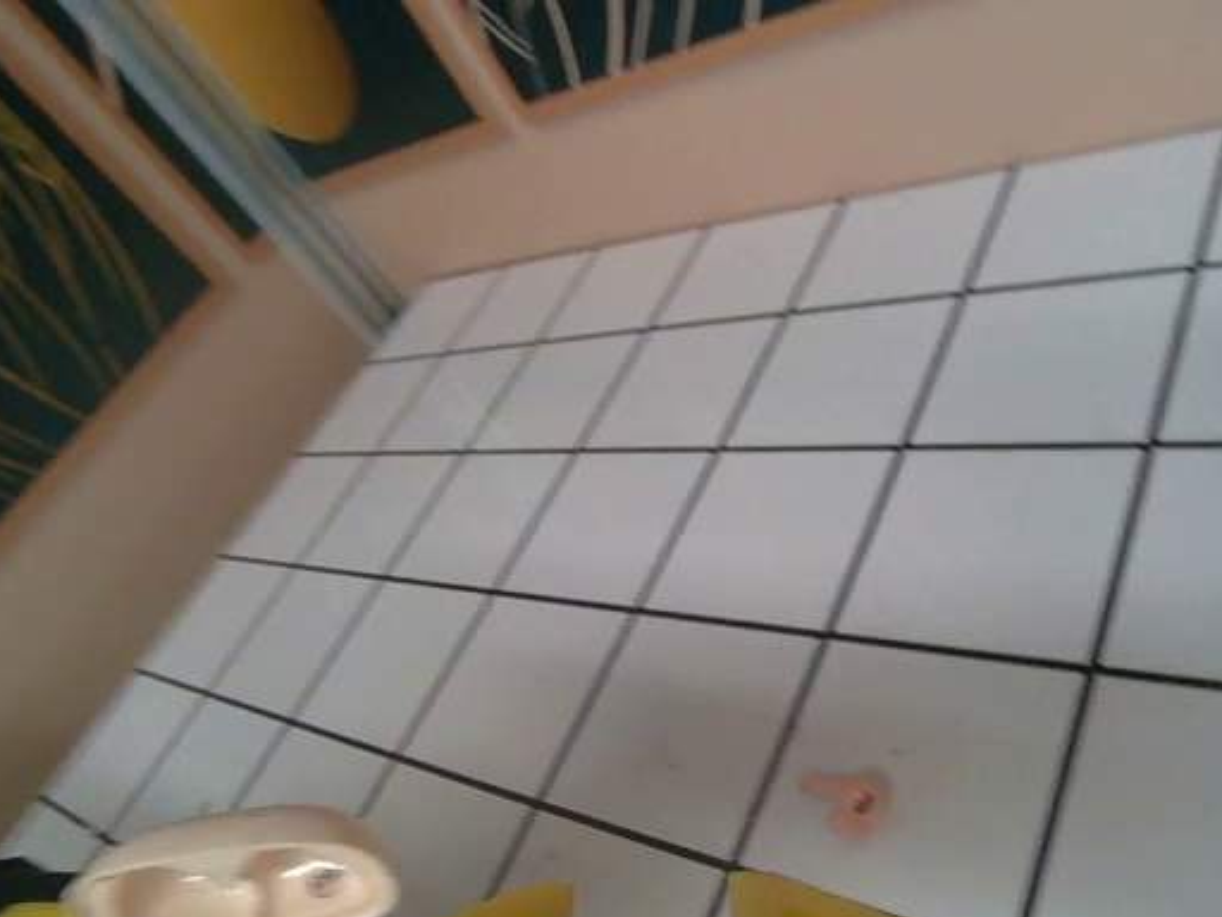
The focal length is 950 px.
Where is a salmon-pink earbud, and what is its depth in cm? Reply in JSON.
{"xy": [846, 801], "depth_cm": 31.9}
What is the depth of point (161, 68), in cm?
70.4
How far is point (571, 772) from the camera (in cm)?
40.3
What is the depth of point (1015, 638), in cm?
33.6
